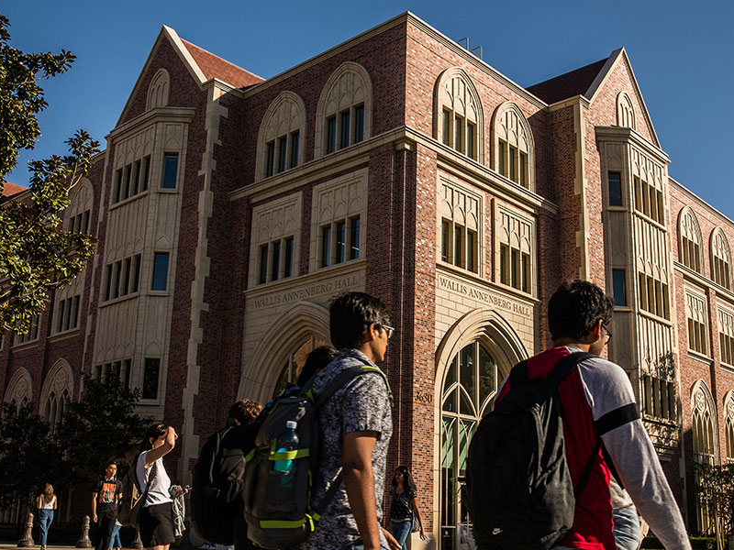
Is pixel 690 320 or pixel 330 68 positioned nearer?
pixel 330 68

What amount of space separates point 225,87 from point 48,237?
37.5 feet

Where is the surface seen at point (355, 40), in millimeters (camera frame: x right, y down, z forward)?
(-303, -6351, 22931)

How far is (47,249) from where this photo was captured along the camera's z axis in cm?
1615

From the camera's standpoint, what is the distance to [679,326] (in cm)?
3162

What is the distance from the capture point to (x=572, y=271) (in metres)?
24.7

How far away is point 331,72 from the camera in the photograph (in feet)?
77.4

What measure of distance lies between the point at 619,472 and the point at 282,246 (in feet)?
68.0

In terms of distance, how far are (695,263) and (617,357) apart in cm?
1181

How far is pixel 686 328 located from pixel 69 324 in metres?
23.4

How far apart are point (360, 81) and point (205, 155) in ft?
18.4

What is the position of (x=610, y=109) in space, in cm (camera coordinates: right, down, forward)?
(818, -556, 2803)

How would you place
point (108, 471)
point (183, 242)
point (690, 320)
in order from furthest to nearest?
point (690, 320) → point (183, 242) → point (108, 471)

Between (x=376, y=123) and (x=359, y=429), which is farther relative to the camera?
(x=376, y=123)

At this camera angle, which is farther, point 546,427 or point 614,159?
point 614,159

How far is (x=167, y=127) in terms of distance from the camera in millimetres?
26720

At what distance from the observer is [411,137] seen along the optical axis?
2064 centimetres

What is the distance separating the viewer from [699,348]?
33488mm

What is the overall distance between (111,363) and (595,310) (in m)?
23.9

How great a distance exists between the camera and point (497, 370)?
22.7 m

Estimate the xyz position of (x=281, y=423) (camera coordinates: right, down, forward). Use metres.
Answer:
(-0.36, 0.63, 3.59)

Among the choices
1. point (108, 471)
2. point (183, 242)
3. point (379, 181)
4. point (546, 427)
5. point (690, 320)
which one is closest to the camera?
point (546, 427)

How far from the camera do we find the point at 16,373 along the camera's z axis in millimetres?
33600
